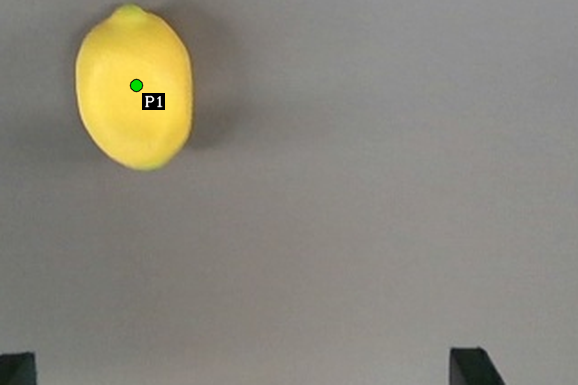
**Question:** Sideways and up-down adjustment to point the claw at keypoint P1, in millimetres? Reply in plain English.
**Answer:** For a straight-on approach to keypoint P1, shift the end effector 67 millimetres to the left and 47 millimetres up.

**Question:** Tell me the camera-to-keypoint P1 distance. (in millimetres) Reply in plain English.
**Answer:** In this image, the depth of keypoint P1 is roughly 365 millimetres.

